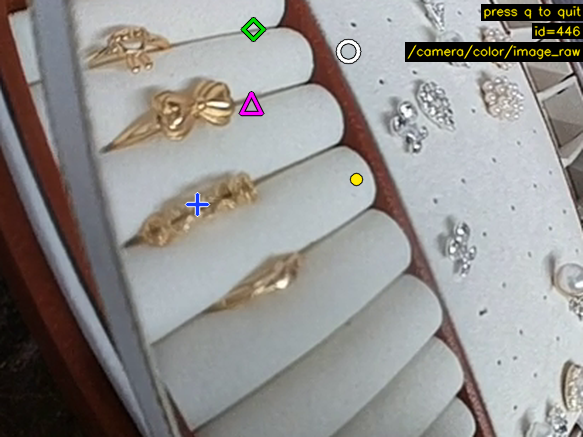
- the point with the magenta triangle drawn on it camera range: 84 mm.
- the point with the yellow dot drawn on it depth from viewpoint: 93 mm.
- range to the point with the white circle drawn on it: 99 mm.
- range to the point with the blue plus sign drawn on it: 73 mm.
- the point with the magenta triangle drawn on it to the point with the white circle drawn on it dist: 29 mm.
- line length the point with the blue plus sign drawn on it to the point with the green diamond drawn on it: 39 mm.
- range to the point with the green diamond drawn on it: 90 mm.
